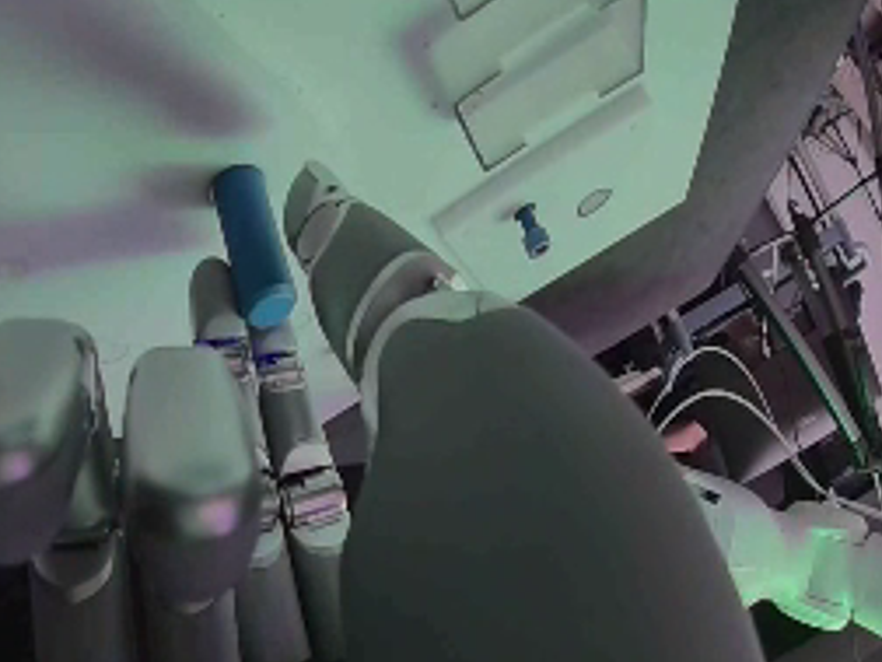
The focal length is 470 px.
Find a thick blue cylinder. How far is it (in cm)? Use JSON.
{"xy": [264, 281], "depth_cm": 11.7}
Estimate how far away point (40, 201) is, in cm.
11.0
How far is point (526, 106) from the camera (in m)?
0.14
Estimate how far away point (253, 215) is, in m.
0.12
